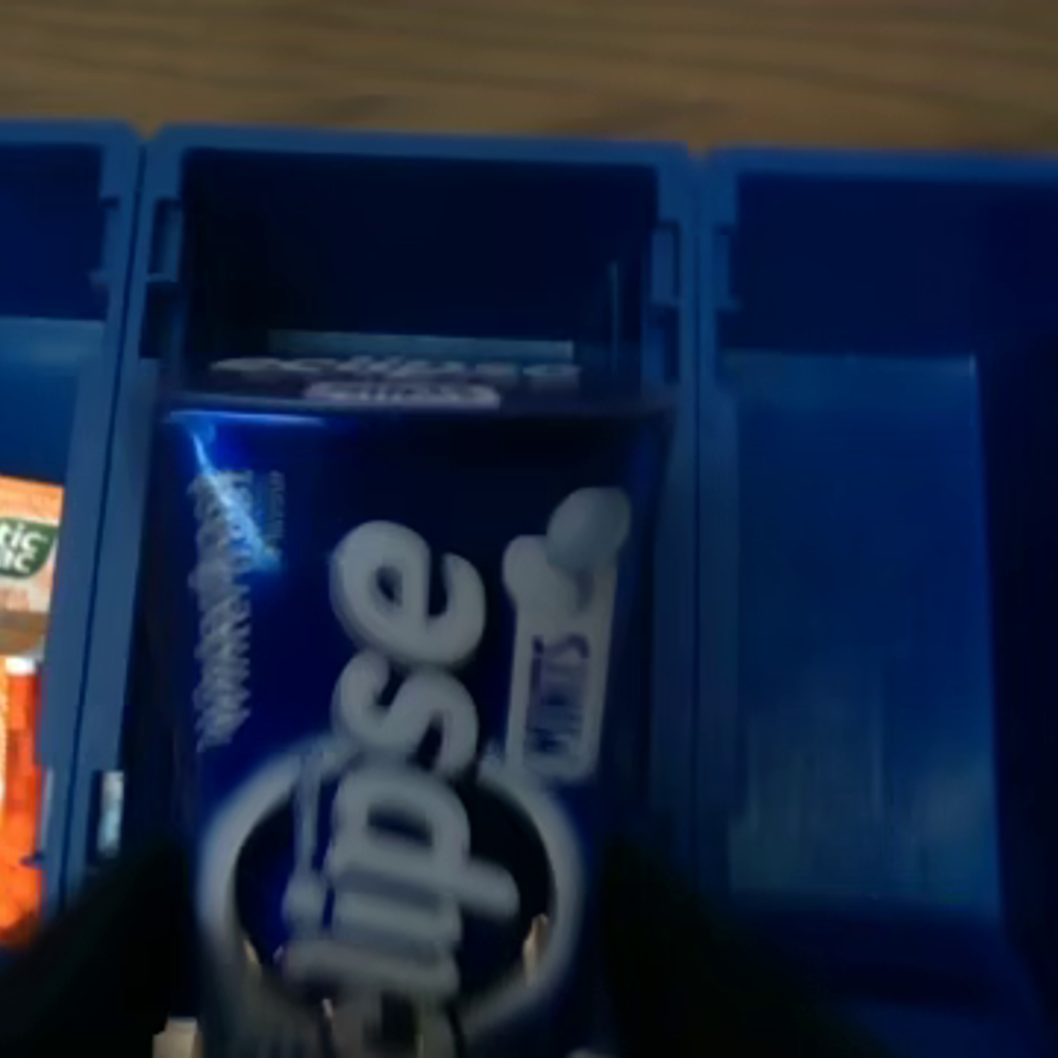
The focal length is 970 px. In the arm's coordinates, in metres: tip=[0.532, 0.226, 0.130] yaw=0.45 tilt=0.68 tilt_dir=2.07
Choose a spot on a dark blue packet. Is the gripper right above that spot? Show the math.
Dark blue packet: at (407, 648)
Spot straight below the gripper: (403, 833)
Gap right in the image ≈ 0.001 m
Gap up in the image ≈ 0.016 m
Image right, in the arm's axes = (cos(yaw), sin(yaw)) = (cos(0.45), sin(0.45)) = (0.900, 0.435)
Image up, in the arm's axes = (-sin(yaw), cos(yaw)) = (-0.435, 0.900)
Move = gap right × image right + gap up × image up = 0.001 × (0.900, 0.435) + 0.016 × (-0.435, 0.900) = (-0.006, 0.015) m
New position = tip + move = (0.532, 0.226) + (-0.006, 0.015) = (0.526, 0.241) m
Distance to move = √((-0.006)² + 0.015²) = 0.016 m
Lined up (within 0.02 m)? 0.016 < 0.02, so yes
